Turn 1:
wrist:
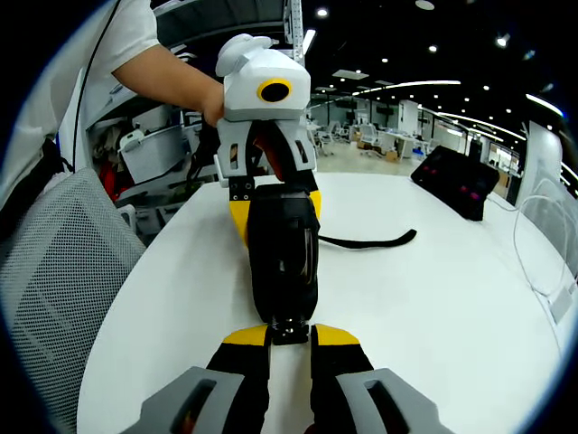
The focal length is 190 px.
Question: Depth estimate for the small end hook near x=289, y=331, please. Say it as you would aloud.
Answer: one hundred sixteen millimetres

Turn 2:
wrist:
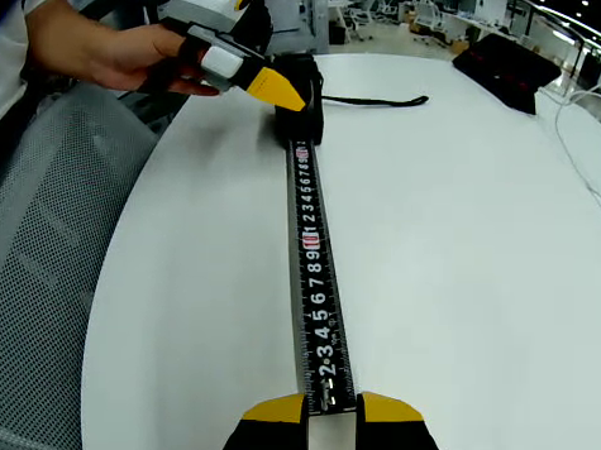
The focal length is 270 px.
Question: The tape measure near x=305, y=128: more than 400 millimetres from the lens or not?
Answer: no

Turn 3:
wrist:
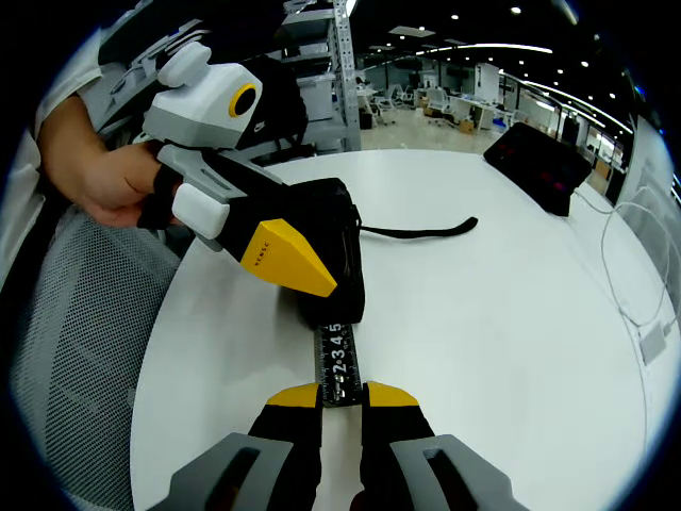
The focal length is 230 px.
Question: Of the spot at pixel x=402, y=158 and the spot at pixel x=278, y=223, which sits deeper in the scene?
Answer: the spot at pixel x=402, y=158

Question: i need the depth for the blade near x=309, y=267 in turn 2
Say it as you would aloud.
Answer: one hundred sixty-one millimetres

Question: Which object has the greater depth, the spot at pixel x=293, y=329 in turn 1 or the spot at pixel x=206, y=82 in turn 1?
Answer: the spot at pixel x=206, y=82 in turn 1

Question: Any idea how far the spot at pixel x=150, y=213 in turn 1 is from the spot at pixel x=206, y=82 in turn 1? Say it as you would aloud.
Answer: one thousand three hundred ninety-one millimetres

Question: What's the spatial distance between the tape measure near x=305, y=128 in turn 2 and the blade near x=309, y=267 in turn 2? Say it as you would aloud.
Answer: one hundred forty millimetres

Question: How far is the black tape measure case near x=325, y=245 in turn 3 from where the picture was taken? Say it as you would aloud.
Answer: one hundred twenty-seven millimetres

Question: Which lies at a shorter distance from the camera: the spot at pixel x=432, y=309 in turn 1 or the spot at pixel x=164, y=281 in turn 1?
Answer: the spot at pixel x=432, y=309 in turn 1

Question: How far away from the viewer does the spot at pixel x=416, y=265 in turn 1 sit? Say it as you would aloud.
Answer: one hundred seventy-nine millimetres

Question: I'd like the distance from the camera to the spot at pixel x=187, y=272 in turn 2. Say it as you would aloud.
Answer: one hundred eighty-two millimetres

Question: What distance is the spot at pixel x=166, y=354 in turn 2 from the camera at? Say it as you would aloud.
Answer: one hundred forty-four millimetres

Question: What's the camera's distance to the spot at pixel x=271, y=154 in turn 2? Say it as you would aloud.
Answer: two hundred fifty-seven millimetres

